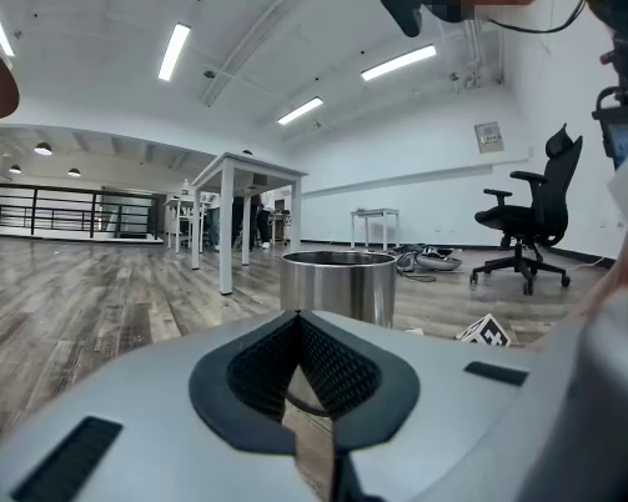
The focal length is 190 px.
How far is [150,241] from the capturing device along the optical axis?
2953 mm

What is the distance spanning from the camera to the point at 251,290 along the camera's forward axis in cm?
105.5

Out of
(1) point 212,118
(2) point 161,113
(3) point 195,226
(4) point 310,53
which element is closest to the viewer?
(3) point 195,226

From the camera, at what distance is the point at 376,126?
363.7cm

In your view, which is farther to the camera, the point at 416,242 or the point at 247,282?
the point at 416,242

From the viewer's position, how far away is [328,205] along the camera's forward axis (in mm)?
4922

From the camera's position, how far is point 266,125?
419.5cm

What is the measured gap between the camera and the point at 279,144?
5024 millimetres

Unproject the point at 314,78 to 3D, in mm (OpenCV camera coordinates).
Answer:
(82, -3405, 2809)

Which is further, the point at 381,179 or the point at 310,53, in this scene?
the point at 381,179

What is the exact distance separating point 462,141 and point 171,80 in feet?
19.603

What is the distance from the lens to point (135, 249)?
2230 millimetres

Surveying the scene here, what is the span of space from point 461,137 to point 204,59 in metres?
5.027

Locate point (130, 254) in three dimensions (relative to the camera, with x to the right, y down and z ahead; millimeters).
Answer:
(-2285, 126, 1754)

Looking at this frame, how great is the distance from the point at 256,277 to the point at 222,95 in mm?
4382

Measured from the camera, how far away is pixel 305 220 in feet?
18.169

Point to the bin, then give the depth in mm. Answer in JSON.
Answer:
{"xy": [338, 286], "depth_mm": 292}

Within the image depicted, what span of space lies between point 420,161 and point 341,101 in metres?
2.214
